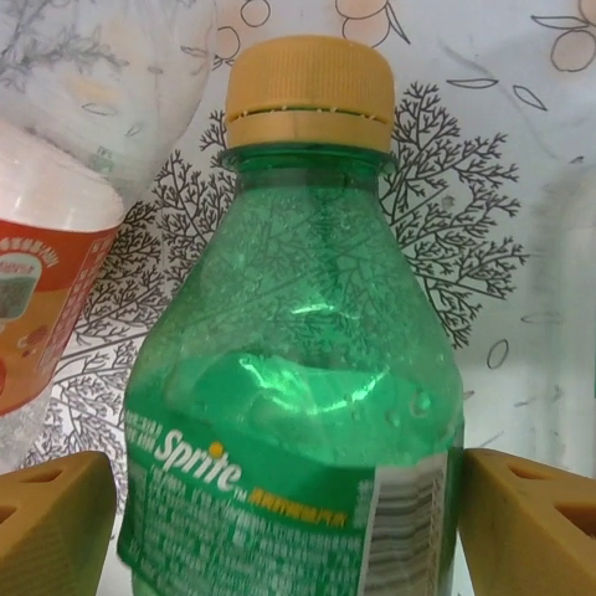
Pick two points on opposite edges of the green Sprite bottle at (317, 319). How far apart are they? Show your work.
Actual size ≈ 4.7 cm
Edge pixels: (165, 312), (440, 326)
Size in pixels = √((440 − 165)² + (326 − 312)²) = 275 px
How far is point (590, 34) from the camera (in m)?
0.096
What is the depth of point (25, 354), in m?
0.088
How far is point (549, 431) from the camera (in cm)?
11.6
